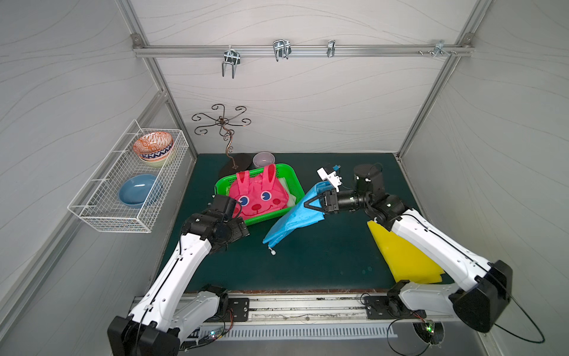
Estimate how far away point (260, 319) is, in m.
0.74
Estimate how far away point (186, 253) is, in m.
0.47
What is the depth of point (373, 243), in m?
0.92
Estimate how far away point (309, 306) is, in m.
0.77
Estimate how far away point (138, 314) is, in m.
0.39
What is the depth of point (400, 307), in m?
0.66
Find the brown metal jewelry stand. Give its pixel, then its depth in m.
(223, 123), 0.923 m
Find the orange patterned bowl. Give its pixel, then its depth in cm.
(152, 146), 74.7 cm
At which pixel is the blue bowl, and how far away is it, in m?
(134, 190), 0.673 m
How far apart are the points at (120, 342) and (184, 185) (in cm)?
85.3
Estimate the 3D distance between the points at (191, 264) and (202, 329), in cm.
42.0
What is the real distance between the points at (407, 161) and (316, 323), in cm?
96.0
